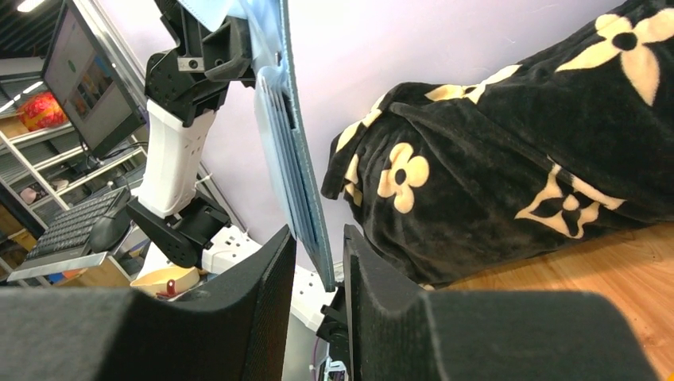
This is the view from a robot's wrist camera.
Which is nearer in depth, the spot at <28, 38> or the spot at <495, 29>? the spot at <495, 29>
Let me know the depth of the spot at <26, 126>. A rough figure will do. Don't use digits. three hundred fifty-seven centimetres
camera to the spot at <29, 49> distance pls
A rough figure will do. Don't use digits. three hundred eighty-four centimetres
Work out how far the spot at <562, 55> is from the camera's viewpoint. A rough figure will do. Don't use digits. fifty-two centimetres
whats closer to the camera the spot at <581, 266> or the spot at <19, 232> the spot at <581, 266>
